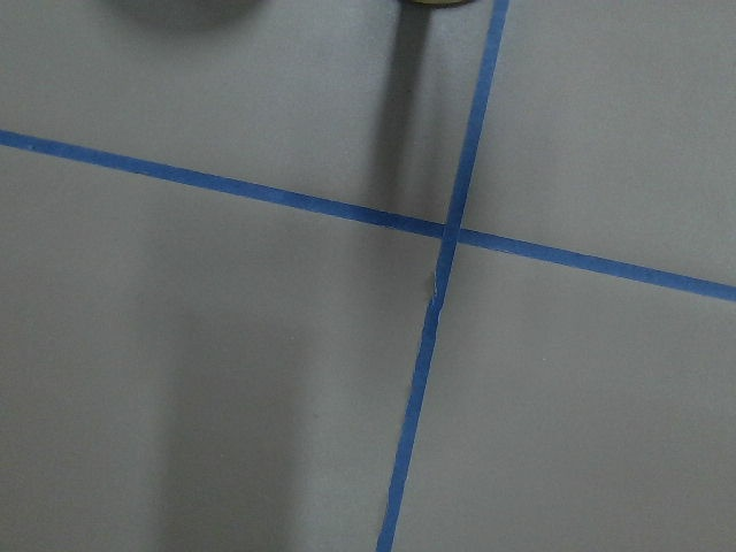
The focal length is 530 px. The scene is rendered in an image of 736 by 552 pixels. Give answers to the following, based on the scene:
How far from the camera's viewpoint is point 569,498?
35.4 centimetres

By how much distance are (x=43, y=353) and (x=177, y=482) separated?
0.403ft

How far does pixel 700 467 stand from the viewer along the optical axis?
35.5 centimetres

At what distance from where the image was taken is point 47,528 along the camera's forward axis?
1.144ft

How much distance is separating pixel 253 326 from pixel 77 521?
0.173 meters

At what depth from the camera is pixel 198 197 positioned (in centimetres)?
35.2

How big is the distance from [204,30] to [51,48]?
0.102 metres

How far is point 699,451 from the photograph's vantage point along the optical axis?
1.165 feet

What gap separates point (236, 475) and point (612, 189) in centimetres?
31.4

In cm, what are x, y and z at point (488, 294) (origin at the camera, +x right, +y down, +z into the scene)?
(7.9, 1.4, 35.4)

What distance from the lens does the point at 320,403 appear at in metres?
0.352

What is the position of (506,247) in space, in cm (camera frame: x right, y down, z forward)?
(9.1, -1.8, 35.4)

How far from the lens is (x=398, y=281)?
353mm

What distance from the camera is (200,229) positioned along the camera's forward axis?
0.352m

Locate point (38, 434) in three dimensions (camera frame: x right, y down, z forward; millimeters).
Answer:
(-218, 105, 349)

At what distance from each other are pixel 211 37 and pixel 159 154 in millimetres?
85

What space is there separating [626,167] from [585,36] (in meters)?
0.092

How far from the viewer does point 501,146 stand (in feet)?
1.163
